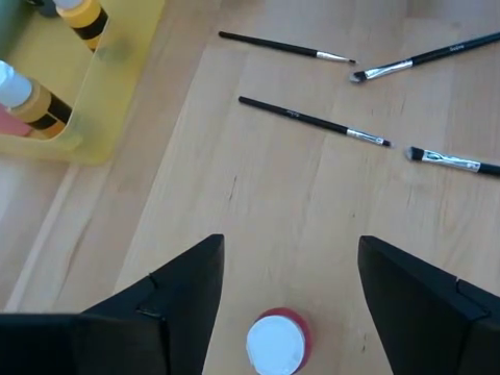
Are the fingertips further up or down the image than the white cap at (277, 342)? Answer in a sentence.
The fingertips are further up in the image.

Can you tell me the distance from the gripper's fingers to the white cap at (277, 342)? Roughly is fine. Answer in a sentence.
Measured from the fingertips, the white cap at (277, 342) is 67 mm away.

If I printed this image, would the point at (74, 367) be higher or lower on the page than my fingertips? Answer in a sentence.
The point at (74, 367) is lower in the image.

